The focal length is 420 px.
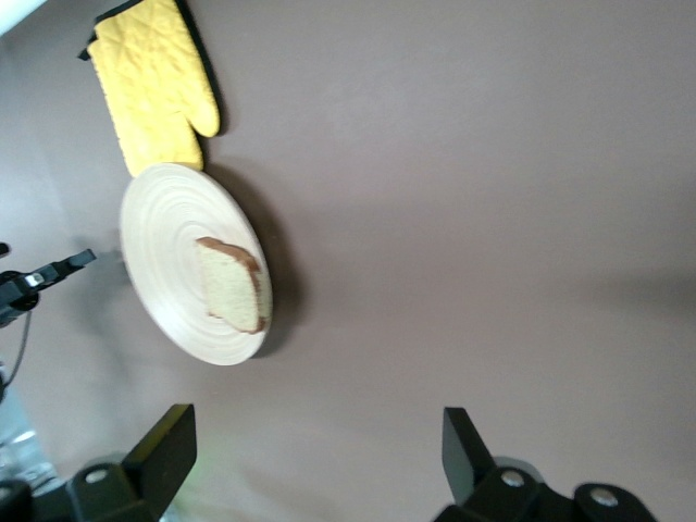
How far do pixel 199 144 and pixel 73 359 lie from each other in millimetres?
779

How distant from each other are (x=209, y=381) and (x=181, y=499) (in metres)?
0.430

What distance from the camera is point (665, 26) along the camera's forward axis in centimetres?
28.6

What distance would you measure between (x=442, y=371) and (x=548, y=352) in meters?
0.117

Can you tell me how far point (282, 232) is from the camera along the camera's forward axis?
530 millimetres

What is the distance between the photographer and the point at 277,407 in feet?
2.125

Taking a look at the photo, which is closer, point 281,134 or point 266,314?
point 281,134

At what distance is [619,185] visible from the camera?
1.076ft

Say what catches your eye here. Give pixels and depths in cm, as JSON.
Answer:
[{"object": "bread", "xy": [231, 284], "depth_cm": 54.3}, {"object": "plate", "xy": [162, 239], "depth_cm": 65.1}]

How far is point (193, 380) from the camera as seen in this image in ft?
2.478

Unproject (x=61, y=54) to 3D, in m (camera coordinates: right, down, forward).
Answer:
(-0.459, -0.329, 0.660)

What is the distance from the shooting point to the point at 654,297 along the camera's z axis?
339 millimetres

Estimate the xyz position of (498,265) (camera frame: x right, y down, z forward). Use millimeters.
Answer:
(139, 3, 399)

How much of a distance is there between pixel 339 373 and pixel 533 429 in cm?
23.9

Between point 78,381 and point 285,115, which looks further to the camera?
point 78,381

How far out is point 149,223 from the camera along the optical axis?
2.114 feet

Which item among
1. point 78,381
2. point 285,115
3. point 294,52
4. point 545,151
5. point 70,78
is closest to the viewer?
point 545,151

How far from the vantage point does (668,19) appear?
0.284 m
